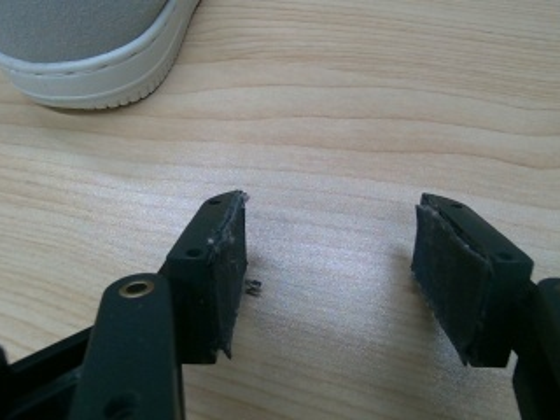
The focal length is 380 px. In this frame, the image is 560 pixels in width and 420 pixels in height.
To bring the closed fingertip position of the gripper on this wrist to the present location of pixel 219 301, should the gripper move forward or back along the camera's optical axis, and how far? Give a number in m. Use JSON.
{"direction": "back", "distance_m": 0.042}

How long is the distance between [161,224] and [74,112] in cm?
6.0

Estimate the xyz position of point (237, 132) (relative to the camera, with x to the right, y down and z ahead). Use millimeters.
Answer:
(-15, -27, 134)

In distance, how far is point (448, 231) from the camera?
7.6cm

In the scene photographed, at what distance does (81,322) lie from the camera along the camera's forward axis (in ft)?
0.339

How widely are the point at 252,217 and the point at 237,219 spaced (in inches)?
1.28

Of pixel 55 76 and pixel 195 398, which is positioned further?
pixel 55 76

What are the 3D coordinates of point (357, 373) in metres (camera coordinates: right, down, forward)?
(0.020, 0.041, 0.094)

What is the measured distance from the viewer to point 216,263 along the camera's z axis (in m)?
0.068

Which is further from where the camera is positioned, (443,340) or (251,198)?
(251,198)

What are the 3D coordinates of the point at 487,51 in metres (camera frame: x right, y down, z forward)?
(0.085, -0.065, 0.151)

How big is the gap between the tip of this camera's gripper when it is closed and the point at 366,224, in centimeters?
1.2

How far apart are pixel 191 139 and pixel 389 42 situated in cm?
9.1

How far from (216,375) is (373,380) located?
0.129 ft

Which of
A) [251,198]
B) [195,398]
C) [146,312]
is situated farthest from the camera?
[251,198]

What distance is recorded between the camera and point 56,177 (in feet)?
0.417

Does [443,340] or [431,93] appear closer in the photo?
[443,340]

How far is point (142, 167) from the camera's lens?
0.128 meters

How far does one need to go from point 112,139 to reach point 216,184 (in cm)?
4.2

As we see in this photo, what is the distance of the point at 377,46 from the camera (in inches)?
6.08

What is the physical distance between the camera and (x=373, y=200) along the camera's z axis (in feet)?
0.388

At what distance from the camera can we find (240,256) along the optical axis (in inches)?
3.48

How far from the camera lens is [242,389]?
0.094m

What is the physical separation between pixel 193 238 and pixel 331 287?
0.048 meters

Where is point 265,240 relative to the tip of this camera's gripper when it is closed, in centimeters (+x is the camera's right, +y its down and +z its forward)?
(-1.9, 0.3, 0.1)

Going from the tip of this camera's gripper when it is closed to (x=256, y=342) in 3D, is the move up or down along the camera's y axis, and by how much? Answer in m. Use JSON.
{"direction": "down", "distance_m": 0.028}

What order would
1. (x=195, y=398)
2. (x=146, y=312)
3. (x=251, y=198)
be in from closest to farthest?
(x=146, y=312), (x=195, y=398), (x=251, y=198)
